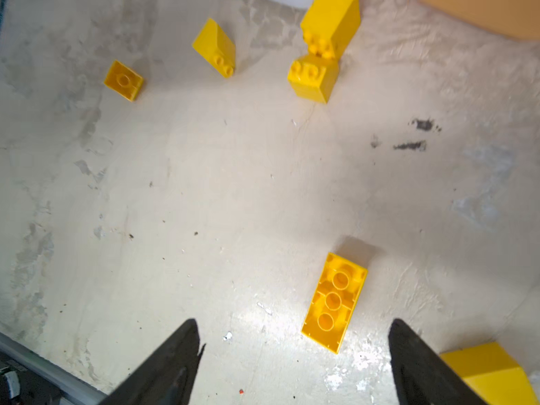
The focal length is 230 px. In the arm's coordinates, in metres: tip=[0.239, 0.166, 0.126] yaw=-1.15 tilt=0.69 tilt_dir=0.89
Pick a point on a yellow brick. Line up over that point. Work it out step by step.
Yellow brick: pixel (213, 44)
Where the gripper would land: (333, 292)
Error right in the picture ≈ -0.106 m
Error up in the picture ≈ 0.212 m
Picture right, in the arm's axes = (cos(yaw), sin(yaw)) = (cos(-1.15), sin(-1.15)) = (0.408, -0.913)
Picture up, in the arm's axes = (-sin(yaw), cos(yaw)) = (0.913, 0.408)
Move = error right * picture right + error up * picture up = -0.106 * (0.408, -0.913) + 0.212 * (0.913, 0.408) = (0.150, 0.183) m
Target = tip + move = (0.239, 0.166) + (0.150, 0.183) = (0.389, 0.349) m
Distance to move = sqrt(0.150^2 + 0.183^2) = 0.237 m
Lined up before moving (within 0.02 m)? 0.237 >= 0.02, so no
